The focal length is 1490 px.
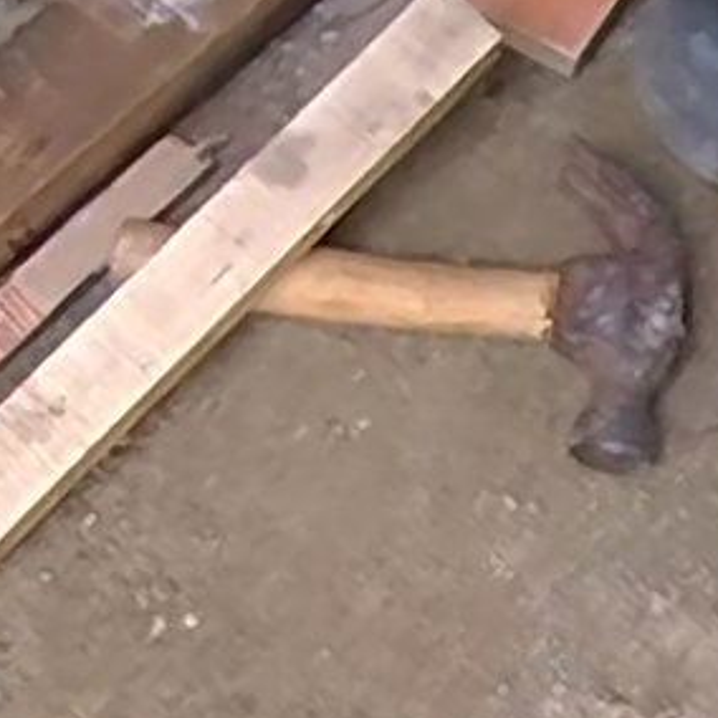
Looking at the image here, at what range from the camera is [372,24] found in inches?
25.42

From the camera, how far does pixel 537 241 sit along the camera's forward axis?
1.987 ft

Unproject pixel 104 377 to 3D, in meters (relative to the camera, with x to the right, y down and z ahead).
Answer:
(-0.092, 0.007, 0.543)

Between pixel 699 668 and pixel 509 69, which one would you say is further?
pixel 509 69

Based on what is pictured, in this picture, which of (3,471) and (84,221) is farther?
(84,221)

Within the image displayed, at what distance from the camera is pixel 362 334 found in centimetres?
58.5

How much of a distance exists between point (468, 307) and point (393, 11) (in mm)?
158

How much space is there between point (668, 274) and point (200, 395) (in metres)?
0.184

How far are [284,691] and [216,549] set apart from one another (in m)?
0.059

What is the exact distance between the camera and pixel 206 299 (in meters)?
0.550

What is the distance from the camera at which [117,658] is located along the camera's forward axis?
0.541 meters

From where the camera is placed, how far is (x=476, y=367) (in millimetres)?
580

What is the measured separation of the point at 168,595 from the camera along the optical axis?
54.8 centimetres

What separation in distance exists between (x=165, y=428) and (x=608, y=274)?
0.179 metres

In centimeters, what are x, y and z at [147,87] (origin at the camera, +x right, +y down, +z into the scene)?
(-8.3, -10.6, 59.2)

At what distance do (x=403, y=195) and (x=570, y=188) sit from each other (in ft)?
0.223

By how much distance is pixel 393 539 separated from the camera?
0.554 metres

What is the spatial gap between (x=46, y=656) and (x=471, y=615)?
15.7 cm

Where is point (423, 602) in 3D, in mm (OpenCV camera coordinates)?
(24, 90, 546)

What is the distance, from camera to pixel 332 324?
1.923 feet
